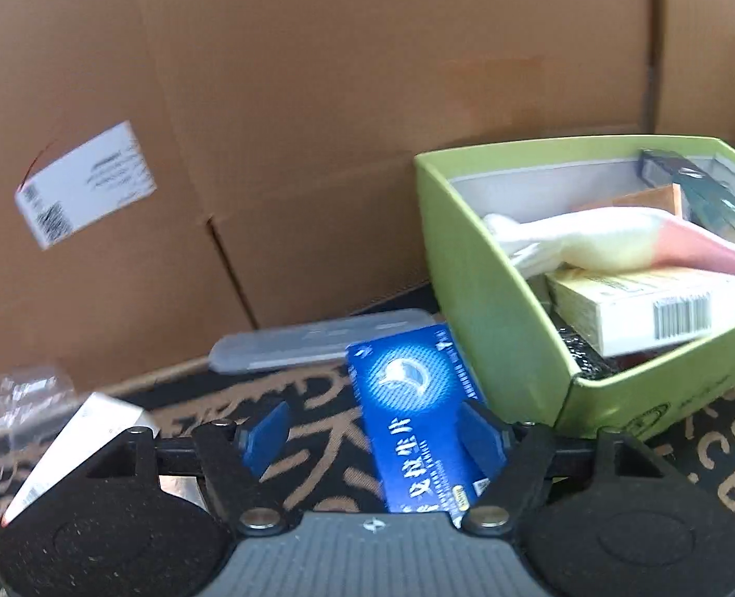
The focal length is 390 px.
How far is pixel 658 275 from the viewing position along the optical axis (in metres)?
0.123

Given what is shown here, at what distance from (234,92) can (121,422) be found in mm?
180

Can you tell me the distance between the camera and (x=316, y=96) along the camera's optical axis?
0.169 metres

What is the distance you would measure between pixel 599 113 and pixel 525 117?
74 mm

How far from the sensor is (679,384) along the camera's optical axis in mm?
102

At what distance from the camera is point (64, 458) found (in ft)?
0.501

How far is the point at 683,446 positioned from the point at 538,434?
0.410 ft

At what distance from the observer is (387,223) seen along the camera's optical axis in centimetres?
22.6

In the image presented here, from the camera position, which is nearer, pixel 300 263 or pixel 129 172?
pixel 129 172

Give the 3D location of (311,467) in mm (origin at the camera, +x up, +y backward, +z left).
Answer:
(-80, -170, 27)

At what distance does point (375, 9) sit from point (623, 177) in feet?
0.640

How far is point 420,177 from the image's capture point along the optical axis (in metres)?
0.203

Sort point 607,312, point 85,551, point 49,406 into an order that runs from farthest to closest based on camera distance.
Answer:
point 49,406 > point 607,312 > point 85,551

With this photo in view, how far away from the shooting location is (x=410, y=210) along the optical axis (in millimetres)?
225

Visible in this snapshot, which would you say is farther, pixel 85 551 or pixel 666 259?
pixel 666 259

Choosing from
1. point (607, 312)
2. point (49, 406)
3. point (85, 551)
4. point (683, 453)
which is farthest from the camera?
point (49, 406)

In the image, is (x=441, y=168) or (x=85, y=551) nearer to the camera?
(x=85, y=551)

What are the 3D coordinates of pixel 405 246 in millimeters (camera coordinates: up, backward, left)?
(33, -239, -24)

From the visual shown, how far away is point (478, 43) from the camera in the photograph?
171 millimetres

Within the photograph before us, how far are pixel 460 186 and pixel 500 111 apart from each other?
0.182ft

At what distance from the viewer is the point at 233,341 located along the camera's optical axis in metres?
0.235

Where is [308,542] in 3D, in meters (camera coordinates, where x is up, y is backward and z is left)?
(-0.038, -0.051, 0.009)

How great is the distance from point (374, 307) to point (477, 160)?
0.113m
